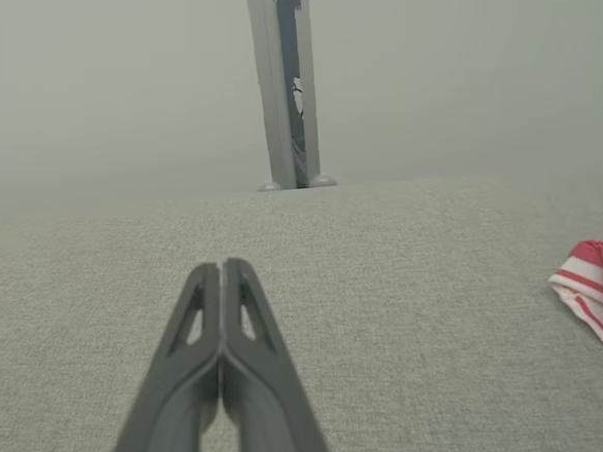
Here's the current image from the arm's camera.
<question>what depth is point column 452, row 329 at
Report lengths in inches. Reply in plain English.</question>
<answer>Point column 452, row 329 is at a depth of 10.3 inches.</answer>
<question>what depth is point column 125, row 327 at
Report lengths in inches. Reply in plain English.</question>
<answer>Point column 125, row 327 is at a depth of 11.5 inches.</answer>
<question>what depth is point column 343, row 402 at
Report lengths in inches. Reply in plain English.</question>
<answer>Point column 343, row 402 is at a depth of 8.9 inches.</answer>
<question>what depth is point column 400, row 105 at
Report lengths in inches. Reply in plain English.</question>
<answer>Point column 400, row 105 is at a depth of 27.8 inches.</answer>
